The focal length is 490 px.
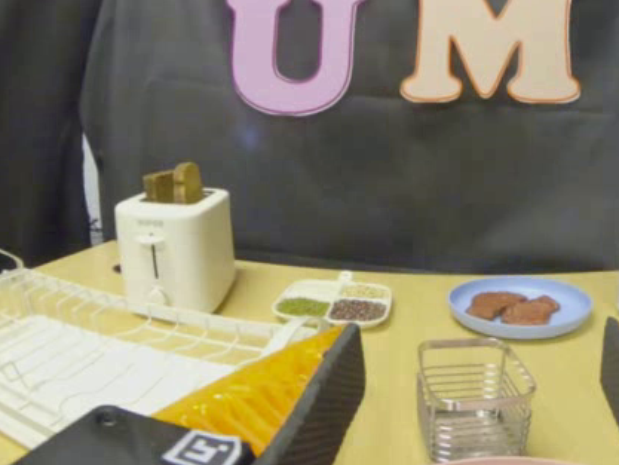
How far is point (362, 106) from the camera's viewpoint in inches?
36.72

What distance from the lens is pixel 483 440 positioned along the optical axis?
0.316 metres

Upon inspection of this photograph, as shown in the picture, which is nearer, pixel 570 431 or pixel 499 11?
pixel 570 431

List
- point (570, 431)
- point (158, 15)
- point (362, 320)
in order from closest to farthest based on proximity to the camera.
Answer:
1. point (570, 431)
2. point (362, 320)
3. point (158, 15)

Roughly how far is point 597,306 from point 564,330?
131mm

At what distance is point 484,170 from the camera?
919 mm

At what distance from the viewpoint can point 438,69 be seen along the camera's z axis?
883 mm

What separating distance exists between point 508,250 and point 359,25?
610mm

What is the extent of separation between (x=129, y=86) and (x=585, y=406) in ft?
3.420

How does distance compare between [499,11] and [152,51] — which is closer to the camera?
[499,11]

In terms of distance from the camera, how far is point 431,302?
0.736 m

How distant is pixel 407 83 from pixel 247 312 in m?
0.580

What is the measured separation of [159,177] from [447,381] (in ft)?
1.565

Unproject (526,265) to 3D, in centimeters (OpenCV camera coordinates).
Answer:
(43.8, 8.8, 93.4)

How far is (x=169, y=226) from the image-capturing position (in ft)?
1.973

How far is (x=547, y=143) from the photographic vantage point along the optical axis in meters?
0.873

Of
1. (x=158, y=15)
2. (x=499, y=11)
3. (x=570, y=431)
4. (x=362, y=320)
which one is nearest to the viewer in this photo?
(x=570, y=431)

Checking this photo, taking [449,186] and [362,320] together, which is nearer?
[362,320]

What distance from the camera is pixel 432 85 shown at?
35.24 inches

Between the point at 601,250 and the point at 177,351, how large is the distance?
2.742ft

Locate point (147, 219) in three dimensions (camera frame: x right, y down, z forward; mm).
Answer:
(-209, -10, 599)

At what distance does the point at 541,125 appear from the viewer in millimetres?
866

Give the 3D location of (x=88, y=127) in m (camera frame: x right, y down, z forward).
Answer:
(-0.535, -0.234, 1.026)
